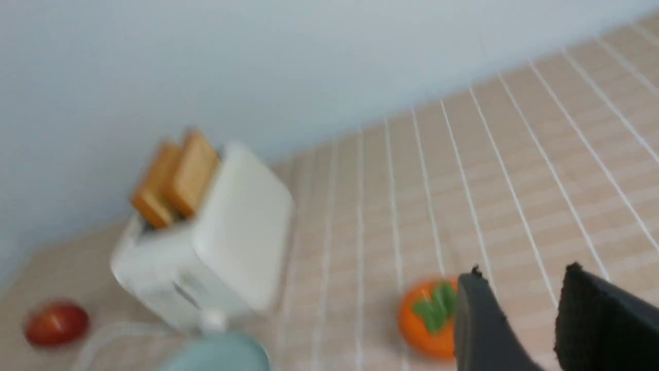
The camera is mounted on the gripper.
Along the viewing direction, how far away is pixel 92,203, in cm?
96.2 cm
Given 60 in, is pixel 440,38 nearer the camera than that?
yes
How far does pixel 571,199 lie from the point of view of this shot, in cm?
49.2 cm
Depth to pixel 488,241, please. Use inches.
19.8 in
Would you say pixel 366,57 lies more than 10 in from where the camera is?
yes
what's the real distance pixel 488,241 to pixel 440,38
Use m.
0.360 m
